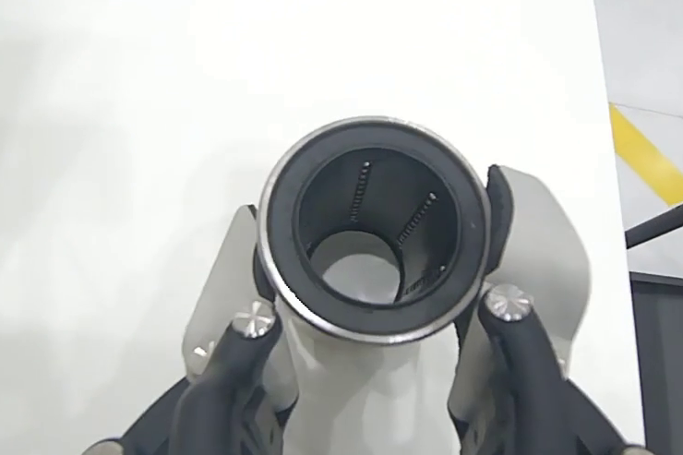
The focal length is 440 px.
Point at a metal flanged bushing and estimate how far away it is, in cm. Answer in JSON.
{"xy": [384, 191], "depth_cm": 12.1}
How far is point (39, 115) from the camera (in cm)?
15.7
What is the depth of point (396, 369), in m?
0.15
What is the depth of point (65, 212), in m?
0.15
